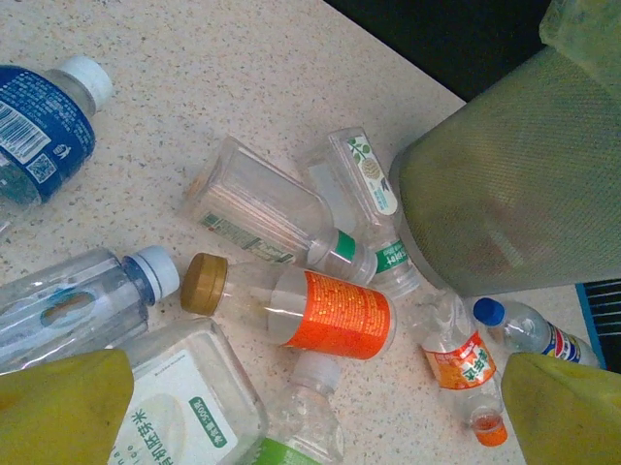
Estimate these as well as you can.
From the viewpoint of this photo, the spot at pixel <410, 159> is 43.7 centimetres away.
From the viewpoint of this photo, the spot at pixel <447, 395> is 39.6 centimetres away.
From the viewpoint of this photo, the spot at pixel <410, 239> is 42.1 centimetres away.
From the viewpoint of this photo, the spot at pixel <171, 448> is 18.6 centimetres away.
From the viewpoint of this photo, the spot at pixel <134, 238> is 25.7 centimetres away.
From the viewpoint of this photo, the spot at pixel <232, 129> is 33.7 centimetres away.
